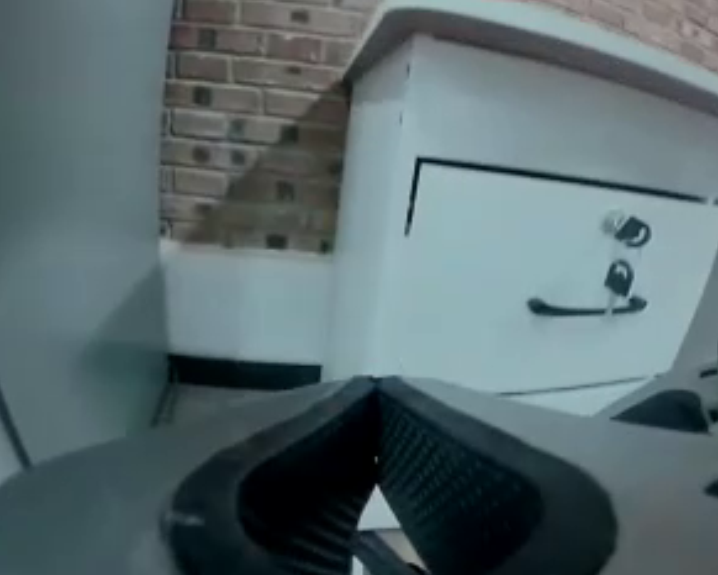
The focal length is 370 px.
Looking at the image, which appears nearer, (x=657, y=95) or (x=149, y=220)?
(x=657, y=95)

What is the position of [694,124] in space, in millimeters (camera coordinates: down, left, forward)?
(-121, -284, 228)

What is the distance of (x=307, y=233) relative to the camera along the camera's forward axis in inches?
32.21

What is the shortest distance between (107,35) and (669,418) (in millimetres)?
645

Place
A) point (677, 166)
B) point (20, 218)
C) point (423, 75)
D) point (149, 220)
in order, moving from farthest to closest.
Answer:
point (149, 220)
point (20, 218)
point (677, 166)
point (423, 75)

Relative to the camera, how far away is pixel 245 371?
0.89 metres

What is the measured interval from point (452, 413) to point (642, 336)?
31.4cm

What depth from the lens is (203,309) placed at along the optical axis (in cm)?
82.0

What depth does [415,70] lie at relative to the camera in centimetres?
20.1

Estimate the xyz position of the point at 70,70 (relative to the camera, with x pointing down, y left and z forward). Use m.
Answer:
(-0.212, 0.313, 0.295)

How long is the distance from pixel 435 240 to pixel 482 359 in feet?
0.35

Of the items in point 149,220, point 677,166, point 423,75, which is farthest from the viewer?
point 149,220

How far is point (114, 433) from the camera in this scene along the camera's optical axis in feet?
1.80

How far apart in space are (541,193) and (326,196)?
603mm

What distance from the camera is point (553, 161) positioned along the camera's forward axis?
0.23m

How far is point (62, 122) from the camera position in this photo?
309 millimetres

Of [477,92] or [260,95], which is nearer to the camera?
[477,92]

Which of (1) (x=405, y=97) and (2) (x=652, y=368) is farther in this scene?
(2) (x=652, y=368)

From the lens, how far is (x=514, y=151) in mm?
225

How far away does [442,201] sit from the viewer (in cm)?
22.9

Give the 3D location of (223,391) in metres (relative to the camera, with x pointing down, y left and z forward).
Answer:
(0.258, 0.324, 0.896)

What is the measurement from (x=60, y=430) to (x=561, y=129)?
1.917 ft

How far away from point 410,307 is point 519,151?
129mm
